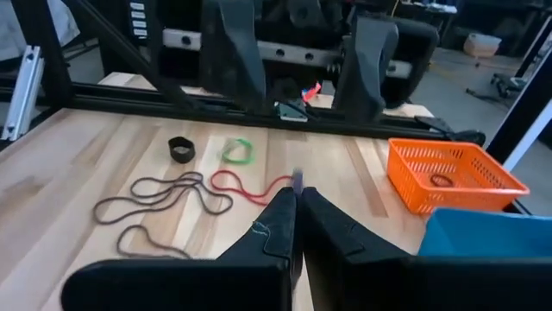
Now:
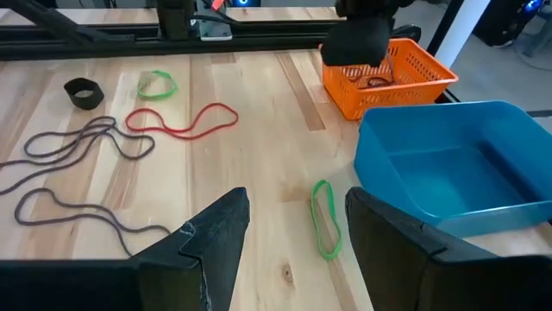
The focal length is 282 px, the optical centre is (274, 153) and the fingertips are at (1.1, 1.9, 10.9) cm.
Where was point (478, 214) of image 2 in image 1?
out of view
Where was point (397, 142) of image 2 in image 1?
[466, 244]
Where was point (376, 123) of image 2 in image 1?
[444, 221]
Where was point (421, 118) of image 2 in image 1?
[491, 225]
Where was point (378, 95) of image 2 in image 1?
[444, 194]
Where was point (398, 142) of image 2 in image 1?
[467, 243]
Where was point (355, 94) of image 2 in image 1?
[421, 190]
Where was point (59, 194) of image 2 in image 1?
[151, 233]
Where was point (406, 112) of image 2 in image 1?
[475, 217]
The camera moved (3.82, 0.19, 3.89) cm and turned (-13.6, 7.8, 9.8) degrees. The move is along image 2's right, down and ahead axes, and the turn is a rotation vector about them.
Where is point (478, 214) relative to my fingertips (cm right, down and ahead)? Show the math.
Match in image 1: out of view, so can't triangulate
Depth by eye ≈ 20.7 cm
Right of the camera ≈ 15.2 cm
Down from the camera ≈ 4.6 cm
From the fingertips = (right, down, depth) - fingertips = (15.2, 4.6, 20.7) - (1.1, 1.9, 10.9) = (14.1, 2.7, 9.8) cm
Between the fingers? no
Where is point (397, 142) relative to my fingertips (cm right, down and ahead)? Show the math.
Match in image 1: (466, 244)
Lens distortion: small, but the shift is too small to rely on once the turn is undone
Depth by eye ≈ 32.0 cm
Right of the camera = (x - centre x) * depth / focal length = (397 - 274) * 32.0 / 282 = 14.0 cm
Down from the camera = (y - centre y) * depth / focal length = (142 - 153) * 32.0 / 282 = -1.2 cm
From the fingertips = (right, down, depth) - fingertips = (14.0, -1.2, 32.0) - (1.1, 1.9, 10.9) = (12.9, -3.1, 21.1) cm
Between the fingers? no
